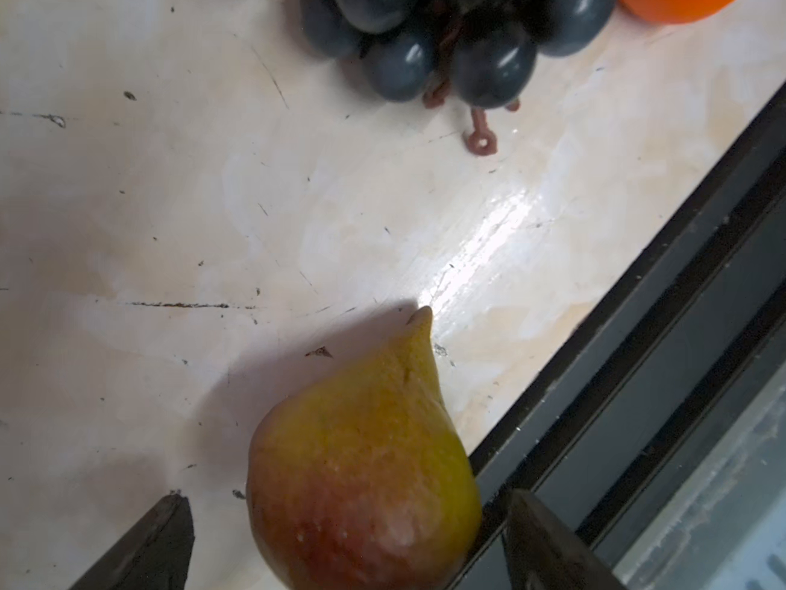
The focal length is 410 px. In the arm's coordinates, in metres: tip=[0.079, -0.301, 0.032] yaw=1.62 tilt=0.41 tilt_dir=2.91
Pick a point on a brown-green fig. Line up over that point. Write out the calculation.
Brown-green fig: at (359, 490)
Where the gripper would land: (342, 520)
Error right in the image ≈ 0.000 m
Error up in the image ≈ 0.019 m
Image right, in the arm's axes = (cos(yaw), sin(yaw)) = (cos(1.62), sin(1.62)) = (-0.049, 0.999)
Image up, in the arm's axes = (-sin(yaw), cos(yaw)) = (-0.999, -0.049)
Move = error right · image right + error up · image up = 0.000 · (-0.049, 0.999) + 0.019 · (-0.999, -0.049) = (-0.019, -0.001) m
Target = tip + move = (0.079, -0.301) + (-0.019, -0.001) = (0.060, -0.302) m
Distance to move = √((-0.019)² + (-0.001)²) = 0.019 m
Lined up already (within 0.02 m)? 0.019 < 0.02, so yes
